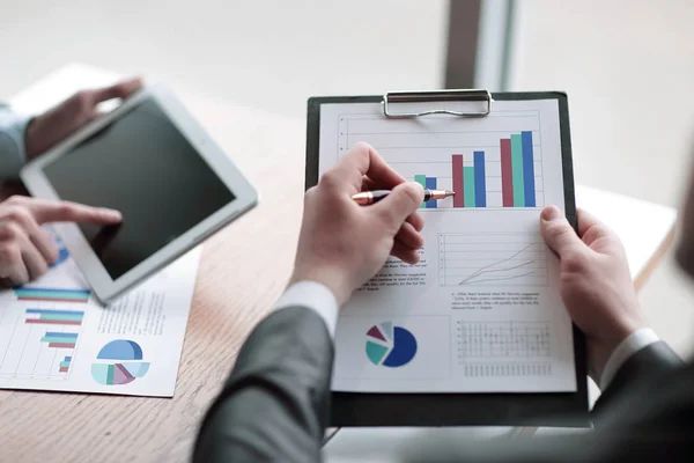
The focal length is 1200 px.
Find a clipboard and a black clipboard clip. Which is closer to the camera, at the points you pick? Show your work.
Clipboard: pixel (458, 402), depth ≈ 100.8 cm
Black clipboard clip: pixel (436, 98), depth ≈ 112.0 cm
Depths: 100.8 < 112.0
Closer to the camera: clipboard
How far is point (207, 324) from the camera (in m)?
1.166
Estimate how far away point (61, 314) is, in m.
1.166
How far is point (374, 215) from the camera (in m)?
1.007
